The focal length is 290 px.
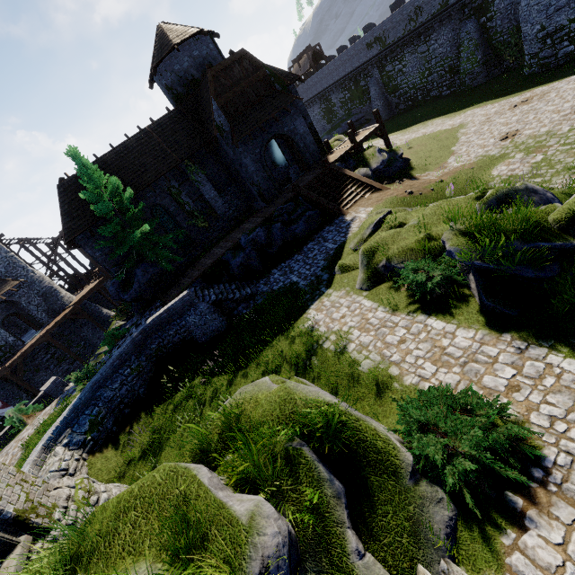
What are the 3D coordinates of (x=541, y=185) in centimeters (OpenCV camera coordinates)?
(1164, -467, 1318)

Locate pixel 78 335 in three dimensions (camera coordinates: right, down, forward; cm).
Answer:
(-2241, 516, 3084)

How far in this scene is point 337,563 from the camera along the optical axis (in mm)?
3920

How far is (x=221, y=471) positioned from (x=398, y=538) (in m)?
2.90

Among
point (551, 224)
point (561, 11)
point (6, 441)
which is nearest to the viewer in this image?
point (551, 224)

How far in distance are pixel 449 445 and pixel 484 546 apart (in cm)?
128

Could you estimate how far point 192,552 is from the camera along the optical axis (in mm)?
3445

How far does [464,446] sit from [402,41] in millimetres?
44828

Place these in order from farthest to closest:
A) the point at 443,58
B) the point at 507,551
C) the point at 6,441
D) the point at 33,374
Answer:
the point at 443,58, the point at 33,374, the point at 6,441, the point at 507,551

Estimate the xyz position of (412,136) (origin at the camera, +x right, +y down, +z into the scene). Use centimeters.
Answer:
(1259, -1521, 2889)

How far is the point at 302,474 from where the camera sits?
4.66 metres

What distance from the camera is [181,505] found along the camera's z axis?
3916 mm

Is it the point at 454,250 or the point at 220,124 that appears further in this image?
the point at 220,124

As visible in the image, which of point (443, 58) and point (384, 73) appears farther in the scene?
point (384, 73)

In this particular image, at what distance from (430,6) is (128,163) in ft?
112

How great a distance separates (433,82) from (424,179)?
82.6 ft

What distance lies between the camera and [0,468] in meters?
7.47

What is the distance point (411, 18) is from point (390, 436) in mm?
43324

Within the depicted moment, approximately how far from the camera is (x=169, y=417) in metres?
12.1

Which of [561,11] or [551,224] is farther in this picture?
[561,11]

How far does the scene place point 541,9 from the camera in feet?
72.1

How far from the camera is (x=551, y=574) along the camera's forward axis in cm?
360

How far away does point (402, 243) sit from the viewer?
35.3ft
